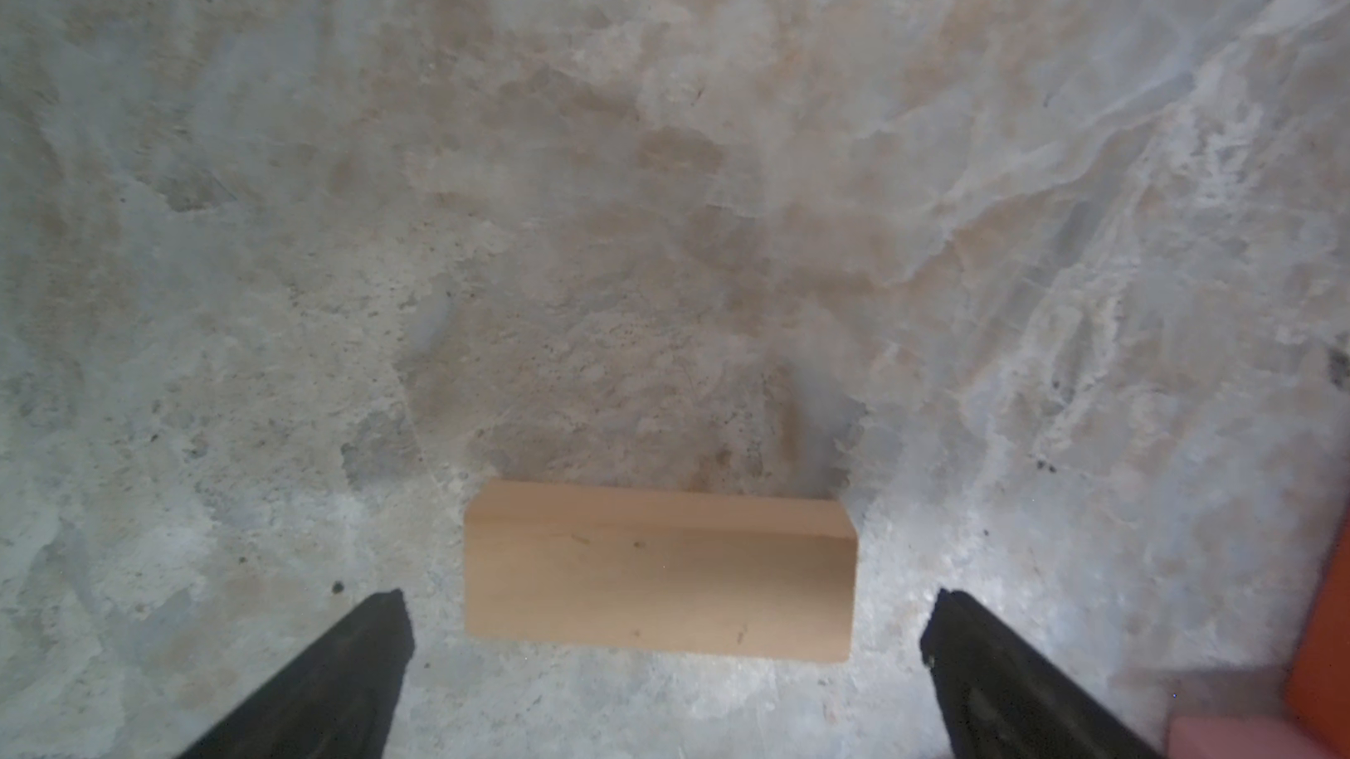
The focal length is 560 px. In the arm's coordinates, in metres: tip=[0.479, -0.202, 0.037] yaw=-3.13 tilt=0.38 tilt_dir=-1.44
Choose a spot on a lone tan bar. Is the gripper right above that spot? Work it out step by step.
Lone tan bar: at (657, 568)
Spot straight below the gripper: (672, 578)
Error right in the picture ≈ -0.002 m
Error up in the picture ≈ 0.002 m
Picture right, in the arm's axes = (cos(yaw), sin(yaw)) = (cos(-3.13), sin(-3.13)) = (-1.000, -0.012)
Picture up, in the arm's axes = (-sin(yaw), cos(yaw)) = (0.012, -1.000)
Move = error right · picture right + error up · picture up = -0.002 · (-1.000, -0.012) + 0.002 · (0.012, -1.000) = (0.002, -0.002) m
Goal = tip + move = (0.479, -0.202) + (0.002, -0.002) = (0.481, -0.204) m
Distance to move = √(0.002² + (-0.002)²) = 0.003 m
Lined up (within 0.02 m)? 0.003 < 0.02, so yes
